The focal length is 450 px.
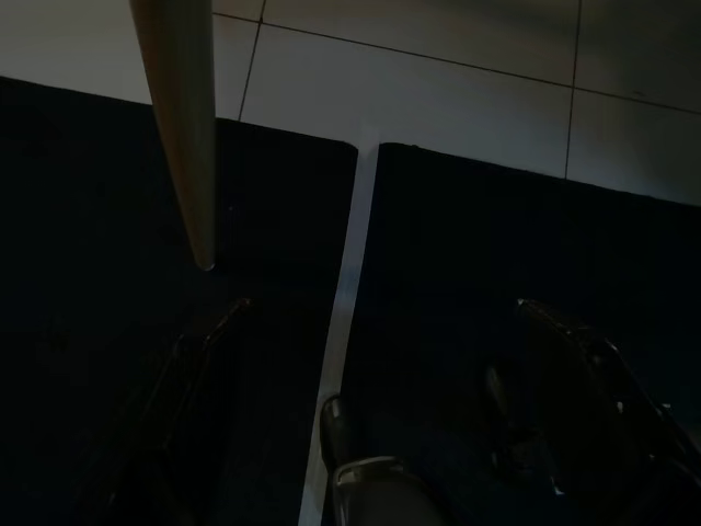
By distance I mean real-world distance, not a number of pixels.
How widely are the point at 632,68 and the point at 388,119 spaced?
506mm

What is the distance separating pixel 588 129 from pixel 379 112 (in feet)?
1.297

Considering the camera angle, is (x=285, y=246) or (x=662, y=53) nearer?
(x=285, y=246)

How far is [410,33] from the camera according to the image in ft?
2.604

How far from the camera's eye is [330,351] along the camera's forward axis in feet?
2.120

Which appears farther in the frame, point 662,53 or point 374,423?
point 662,53

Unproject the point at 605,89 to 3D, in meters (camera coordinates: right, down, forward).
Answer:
(0.465, -0.326, 0.839)

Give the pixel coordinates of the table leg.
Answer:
(181, 121)

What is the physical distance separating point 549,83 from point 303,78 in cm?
45.2

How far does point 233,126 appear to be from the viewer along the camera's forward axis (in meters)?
0.694

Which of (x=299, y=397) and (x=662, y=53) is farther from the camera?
(x=662, y=53)

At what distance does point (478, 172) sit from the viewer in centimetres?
74.9

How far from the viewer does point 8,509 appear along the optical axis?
0.548 metres

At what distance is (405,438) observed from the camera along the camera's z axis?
24.94 inches

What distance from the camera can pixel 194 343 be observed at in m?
0.081

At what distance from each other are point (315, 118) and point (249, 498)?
0.568 meters

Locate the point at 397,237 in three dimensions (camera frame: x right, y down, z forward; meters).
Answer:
(0.060, -0.039, 0.695)

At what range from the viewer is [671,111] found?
85.6 centimetres
